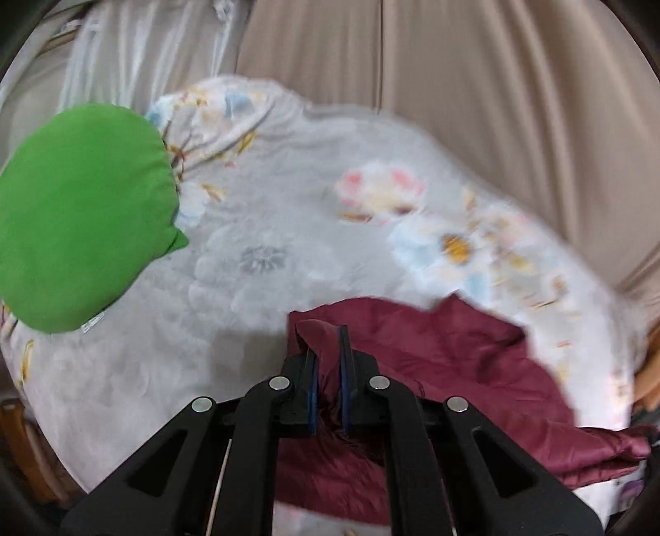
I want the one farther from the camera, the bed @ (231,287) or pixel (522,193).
pixel (522,193)
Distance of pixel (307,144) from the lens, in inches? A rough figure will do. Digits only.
19
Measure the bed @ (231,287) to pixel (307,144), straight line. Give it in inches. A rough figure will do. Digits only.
13
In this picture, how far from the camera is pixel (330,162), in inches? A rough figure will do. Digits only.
18
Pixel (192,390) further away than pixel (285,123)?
no
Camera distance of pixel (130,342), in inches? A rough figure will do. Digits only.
9
